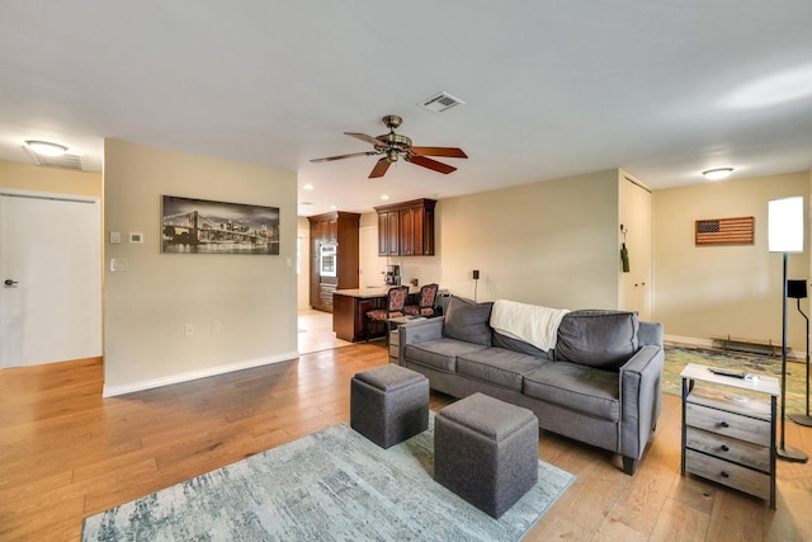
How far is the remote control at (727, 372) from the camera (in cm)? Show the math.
Edge pixels: (708, 370), (746, 375)
Real size parallel to the image plane ≈ 24.0 cm
Size in pixels = √((746 - 708)² + (375 - 370)²) = 38 px
Focal length ≈ 340 px
Depth = focal length · real size / size in pixels = 340 · 24.0 / 38 = 214.7 cm
